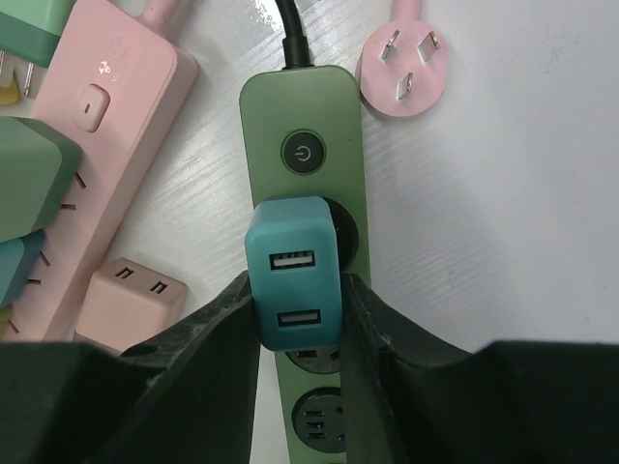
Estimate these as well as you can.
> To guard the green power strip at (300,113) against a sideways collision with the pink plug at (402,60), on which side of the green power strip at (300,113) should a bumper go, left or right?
Right
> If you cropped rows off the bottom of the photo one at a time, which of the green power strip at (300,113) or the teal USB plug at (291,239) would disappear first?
The teal USB plug
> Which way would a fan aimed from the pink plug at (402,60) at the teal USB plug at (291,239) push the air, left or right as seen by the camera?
Left
